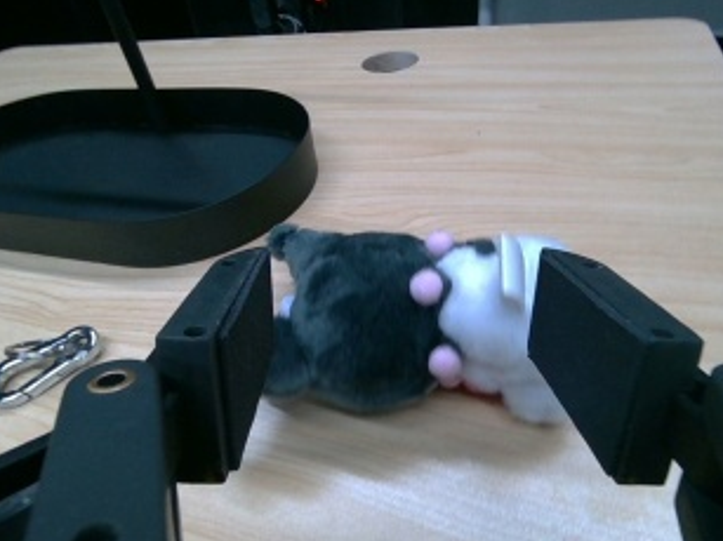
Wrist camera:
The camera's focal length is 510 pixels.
Out of the plush toy at x=394, y=323 and the clip at x=41, y=365, which is closer in? -> Closer: the plush toy
How far is it from the spot at pixel x=312, y=83 over to the clip at x=41, y=365, in mm? Roughly is fine. -> Close to 307mm.
what is distance of the spot at pixel x=312, y=83 to the camera
I need it in mm. Roughly is fine. -> 434mm or so.
In terms of distance to the camera, which is greater: the spot at pixel x=575, y=302 or the spot at pixel x=662, y=290? -> the spot at pixel x=662, y=290
Along the viewing direction, how far away is the spot at pixel x=432, y=466, in mm? Roughly is fine. -> The depth is 167mm.
Camera-to-spot at pixel x=24, y=123 range, in mm? Roughly is fine. -> Close to 412mm.
